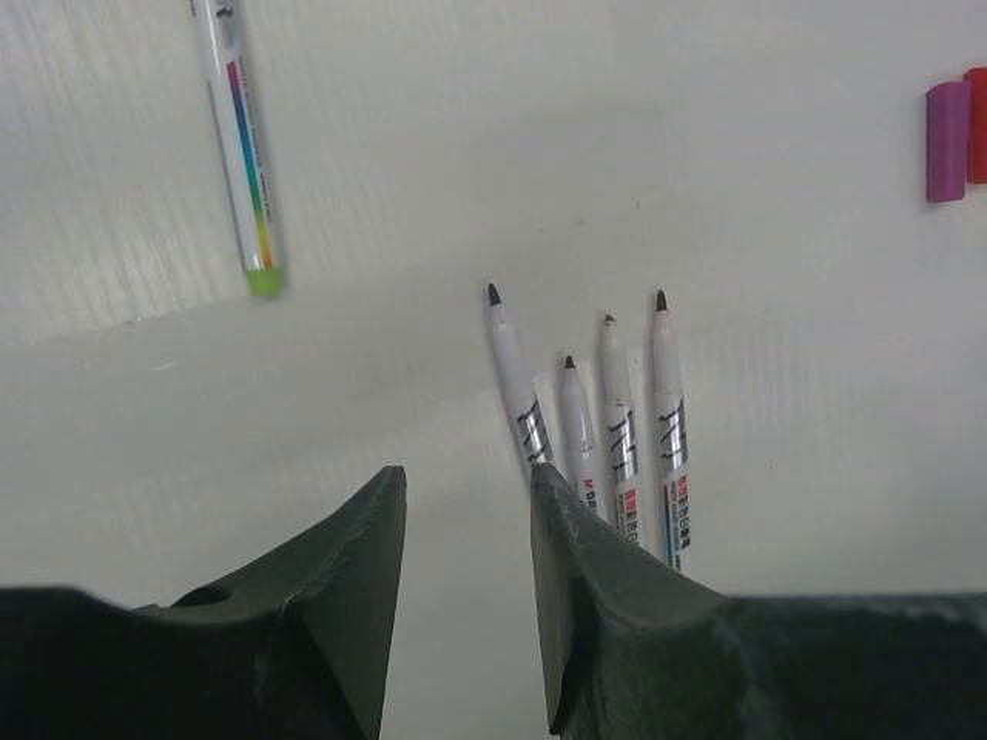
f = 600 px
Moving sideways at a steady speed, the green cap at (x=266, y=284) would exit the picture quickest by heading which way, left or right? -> left
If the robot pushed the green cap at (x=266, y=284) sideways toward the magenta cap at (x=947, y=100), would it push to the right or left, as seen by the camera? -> right
